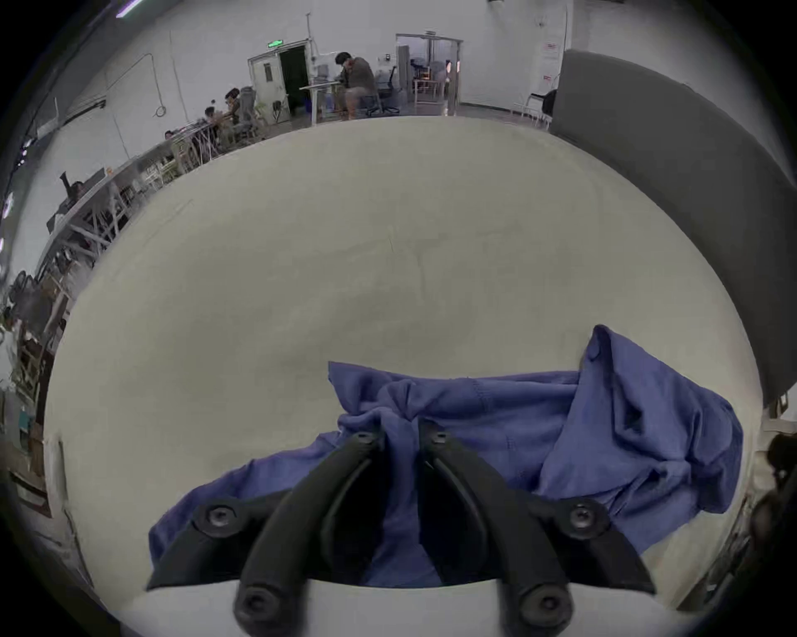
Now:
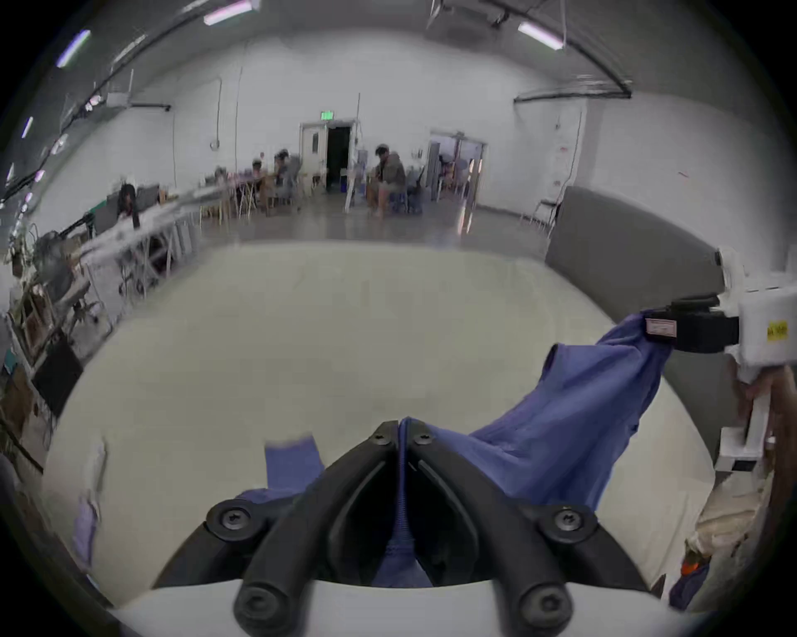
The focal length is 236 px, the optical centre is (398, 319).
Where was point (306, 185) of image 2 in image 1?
[267, 115]
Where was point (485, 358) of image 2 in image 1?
[499, 194]
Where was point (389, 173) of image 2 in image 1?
[356, 80]
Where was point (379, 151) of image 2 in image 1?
[340, 59]
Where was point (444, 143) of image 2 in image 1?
[413, 45]
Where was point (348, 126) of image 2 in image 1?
[301, 46]
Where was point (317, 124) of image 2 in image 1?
[266, 54]
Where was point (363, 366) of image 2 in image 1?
[309, 221]
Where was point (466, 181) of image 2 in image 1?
[444, 82]
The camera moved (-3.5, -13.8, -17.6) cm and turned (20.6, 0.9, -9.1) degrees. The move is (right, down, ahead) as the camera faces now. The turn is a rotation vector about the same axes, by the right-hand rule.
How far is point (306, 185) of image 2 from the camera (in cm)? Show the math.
In image 1: (267, 115)
Lens distortion: too large to triangulate
Depth by eye ≈ 546.2 cm
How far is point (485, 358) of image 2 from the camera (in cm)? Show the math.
In image 1: (499, 194)
Lens distortion: too large to triangulate
Depth by eye ≈ 53.6 cm
